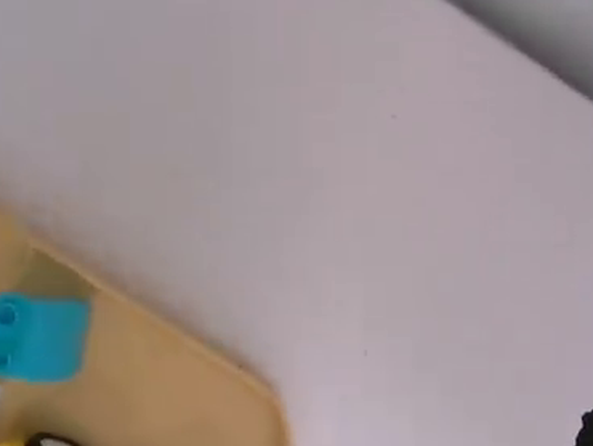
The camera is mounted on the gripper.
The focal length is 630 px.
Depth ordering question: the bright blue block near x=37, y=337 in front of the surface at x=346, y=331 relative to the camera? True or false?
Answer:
true
